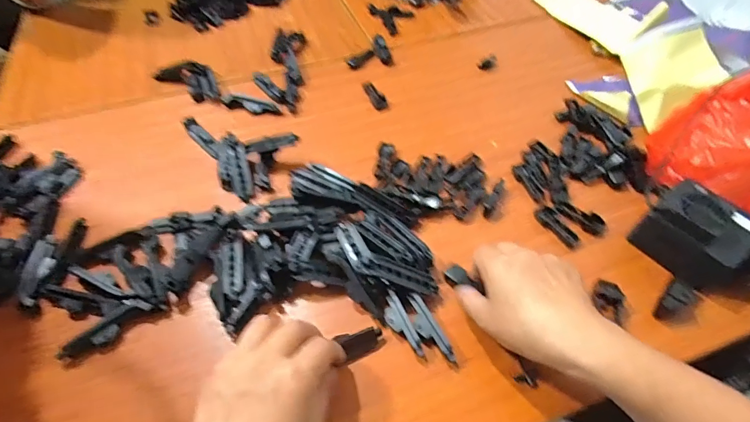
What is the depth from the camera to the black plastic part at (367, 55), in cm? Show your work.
Edges: (345, 61), (393, 61)
True size across the view ≈ 6.8 cm
Size in the image = 393 − 345 = 48 px
Focal length ≈ 410 px
Depth = focal length × true size / size in the image = 410 × 6.8 / 48 = 58.1 cm
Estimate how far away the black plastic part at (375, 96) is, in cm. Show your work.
Edges: (367, 82), (383, 110)
True size across the view ≈ 4.1 cm
Size in the image = √((383 − 367)² + (110 − 82)²) = 32 px
Depth = focal length × true size / size in the image = 410 × 4.1 / 32 = 52.5 cm
